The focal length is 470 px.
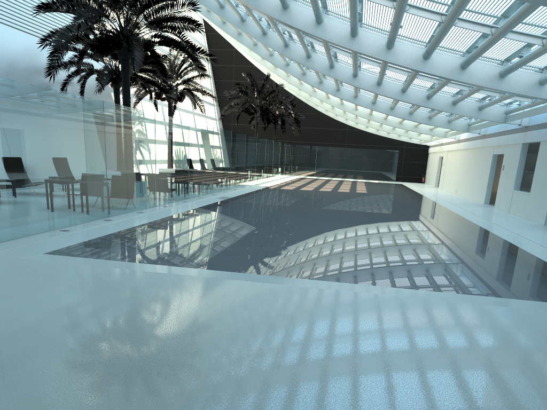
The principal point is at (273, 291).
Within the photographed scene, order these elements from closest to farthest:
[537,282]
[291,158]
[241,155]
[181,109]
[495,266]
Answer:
[537,282], [495,266], [241,155], [181,109], [291,158]

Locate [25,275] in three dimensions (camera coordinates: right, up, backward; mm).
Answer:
(-3231, 214, -6065)

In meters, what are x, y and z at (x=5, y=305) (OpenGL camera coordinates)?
(-2.83, -0.14, -4.92)

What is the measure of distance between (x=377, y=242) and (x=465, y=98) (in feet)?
28.2

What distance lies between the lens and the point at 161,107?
29.8 m

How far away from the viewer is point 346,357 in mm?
4093

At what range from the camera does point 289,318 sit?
16.4 feet

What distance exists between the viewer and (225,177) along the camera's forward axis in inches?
828

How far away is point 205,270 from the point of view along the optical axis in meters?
6.99

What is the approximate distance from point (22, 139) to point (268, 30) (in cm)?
1272

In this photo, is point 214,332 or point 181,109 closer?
point 214,332

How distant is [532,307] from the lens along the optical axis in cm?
601

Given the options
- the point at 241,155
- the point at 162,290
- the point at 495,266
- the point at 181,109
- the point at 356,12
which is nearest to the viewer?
the point at 162,290

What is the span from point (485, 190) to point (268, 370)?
2140cm

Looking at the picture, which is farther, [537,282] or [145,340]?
[537,282]

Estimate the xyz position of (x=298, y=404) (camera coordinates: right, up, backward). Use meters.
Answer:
(0.17, -0.79, -3.28)

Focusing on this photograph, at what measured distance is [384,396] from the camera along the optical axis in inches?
136

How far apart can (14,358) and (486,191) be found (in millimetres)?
22270

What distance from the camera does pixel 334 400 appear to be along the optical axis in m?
3.36

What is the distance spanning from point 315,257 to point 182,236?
9.86 feet

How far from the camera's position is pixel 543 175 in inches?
601

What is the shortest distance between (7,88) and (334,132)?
121 ft

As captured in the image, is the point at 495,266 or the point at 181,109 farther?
the point at 181,109
